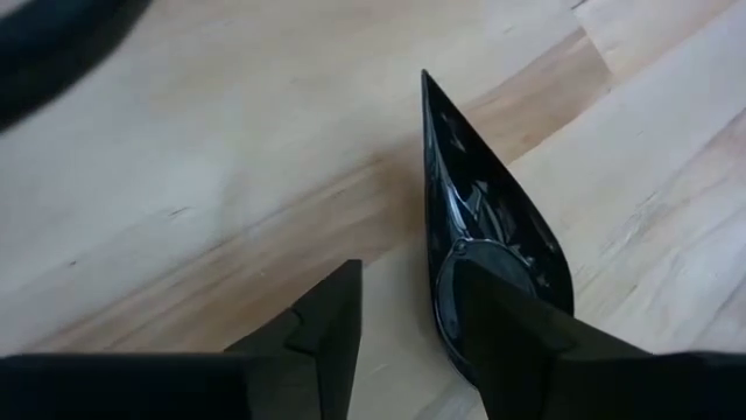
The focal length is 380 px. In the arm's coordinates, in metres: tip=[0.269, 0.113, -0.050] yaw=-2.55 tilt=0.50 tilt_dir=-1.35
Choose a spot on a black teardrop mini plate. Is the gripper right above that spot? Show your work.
Black teardrop mini plate: pixel (490, 222)
Going straight down, the gripper lands at: (396, 276)
Gap right in the image ~ 0.029 m
Gap up in the image ~ 0.018 m
Image right, in the arm's axes = (cos(yaw), sin(yaw)) = (cos(-2.55), sin(-2.55)) = (-0.830, -0.558)
Image up, in the arm's axes = (-sin(yaw), cos(yaw)) = (0.558, -0.830)
Move = gap right * image right + gap up * image up = 0.029 * (-0.830, -0.558) + 0.018 * (0.558, -0.830) = (-0.014, -0.031) m
New position = tip + move = (0.269, 0.113) + (-0.014, -0.031) = (0.255, 0.082) m
Length of the move = sqrt((-0.014)**2 + (-0.031)**2) = 0.034 m
Lined up (within 0.02 m)? 0.034 >= 0.02, so no
